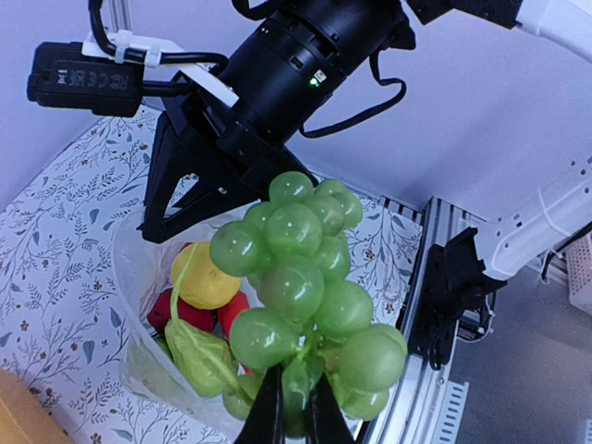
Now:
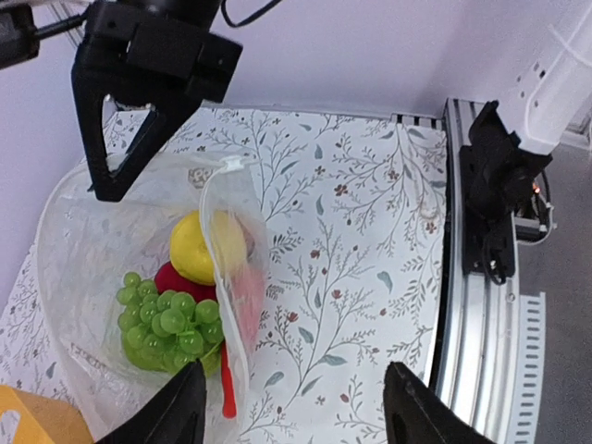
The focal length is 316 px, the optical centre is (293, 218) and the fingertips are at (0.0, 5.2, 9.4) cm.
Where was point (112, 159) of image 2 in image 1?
[167, 211]
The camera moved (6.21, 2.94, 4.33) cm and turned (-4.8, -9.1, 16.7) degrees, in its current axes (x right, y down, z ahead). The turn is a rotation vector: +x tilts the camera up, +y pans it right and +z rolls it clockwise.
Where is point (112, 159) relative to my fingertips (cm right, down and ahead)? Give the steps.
Same point in image 1: (167, 211)
Lens distortion: too large to triangulate
Estimated depth ≈ 15.3 cm
Right of the camera ≈ -10.0 cm
Down from the camera ≈ -3.2 cm
Offset = (right, down, depth) - fingertips = (-10.0, -3.2, 15.3) - (0.0, 5.2, 9.4) = (-10.0, -8.4, 5.9) cm
Between the fingers? no
